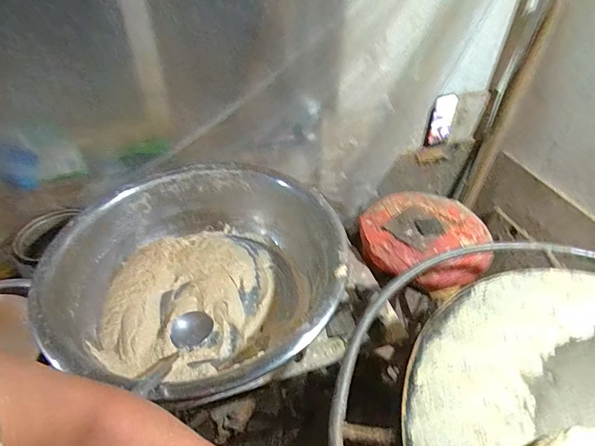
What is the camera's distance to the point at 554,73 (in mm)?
1015

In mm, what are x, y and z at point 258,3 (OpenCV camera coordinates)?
(-99, -565, 968)

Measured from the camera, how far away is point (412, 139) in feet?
3.704

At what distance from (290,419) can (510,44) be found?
1.346 metres

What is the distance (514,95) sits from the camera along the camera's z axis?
111.2 cm

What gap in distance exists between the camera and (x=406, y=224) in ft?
3.172

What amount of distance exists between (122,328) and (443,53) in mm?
1024

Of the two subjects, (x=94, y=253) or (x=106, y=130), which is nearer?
(x=94, y=253)

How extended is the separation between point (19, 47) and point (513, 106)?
127.0cm

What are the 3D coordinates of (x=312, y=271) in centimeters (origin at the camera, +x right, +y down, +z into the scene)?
(3.5, 11.6, 89.2)

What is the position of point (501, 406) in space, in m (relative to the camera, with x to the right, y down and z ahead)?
(0.274, 0.246, 0.506)

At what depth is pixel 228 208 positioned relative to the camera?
3.325 ft

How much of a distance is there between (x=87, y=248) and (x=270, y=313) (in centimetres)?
43.1

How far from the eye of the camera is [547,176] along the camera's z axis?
3.622 ft

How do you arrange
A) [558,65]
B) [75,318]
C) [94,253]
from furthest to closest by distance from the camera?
1. [558,65]
2. [94,253]
3. [75,318]

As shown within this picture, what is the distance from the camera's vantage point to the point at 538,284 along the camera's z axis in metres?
0.669

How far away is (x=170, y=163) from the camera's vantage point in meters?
0.985

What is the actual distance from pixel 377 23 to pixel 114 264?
2.826 feet

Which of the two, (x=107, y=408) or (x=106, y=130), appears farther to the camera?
(x=106, y=130)

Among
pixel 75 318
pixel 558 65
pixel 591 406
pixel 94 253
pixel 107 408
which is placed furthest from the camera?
pixel 558 65

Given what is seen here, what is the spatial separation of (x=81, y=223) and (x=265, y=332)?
18.62 inches

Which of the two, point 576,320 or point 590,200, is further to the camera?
point 590,200

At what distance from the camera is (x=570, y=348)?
0.572 metres
